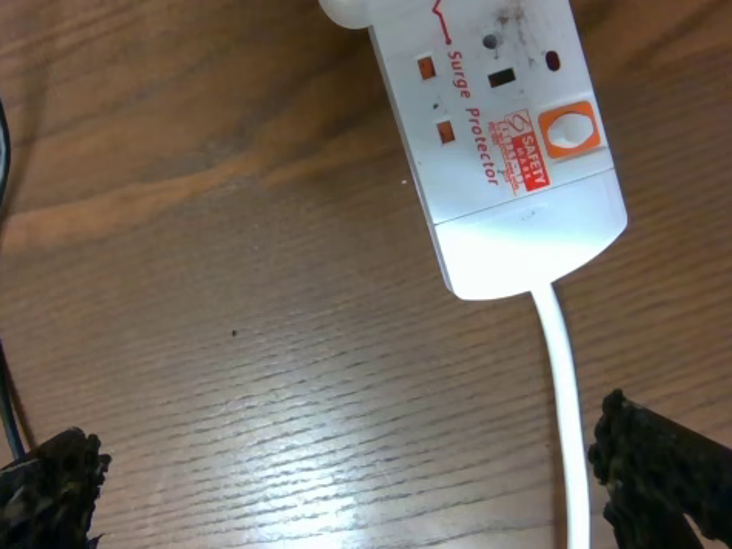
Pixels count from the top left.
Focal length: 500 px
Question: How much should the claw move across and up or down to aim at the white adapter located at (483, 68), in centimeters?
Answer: 5.1 to the right and 6.5 up

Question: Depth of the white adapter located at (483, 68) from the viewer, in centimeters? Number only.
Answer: 16.5

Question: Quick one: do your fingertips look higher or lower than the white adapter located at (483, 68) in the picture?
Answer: lower

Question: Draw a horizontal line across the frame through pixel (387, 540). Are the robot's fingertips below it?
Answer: no

